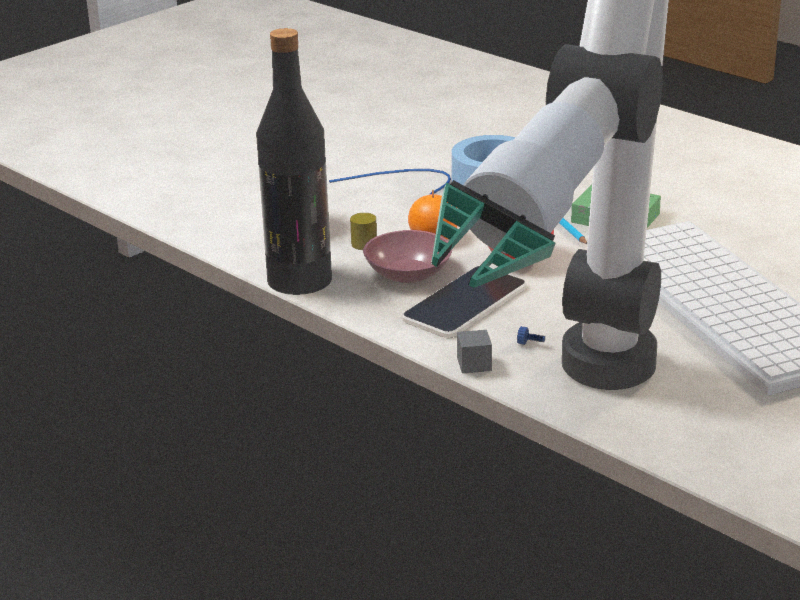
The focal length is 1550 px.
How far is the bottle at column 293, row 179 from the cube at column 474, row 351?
29 cm

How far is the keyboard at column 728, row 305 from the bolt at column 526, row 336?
23 cm

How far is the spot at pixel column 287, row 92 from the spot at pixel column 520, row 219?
55 cm

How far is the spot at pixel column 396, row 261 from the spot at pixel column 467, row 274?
9 cm

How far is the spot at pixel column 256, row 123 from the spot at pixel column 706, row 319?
82 cm

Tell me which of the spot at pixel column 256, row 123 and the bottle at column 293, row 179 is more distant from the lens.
The spot at pixel column 256, row 123

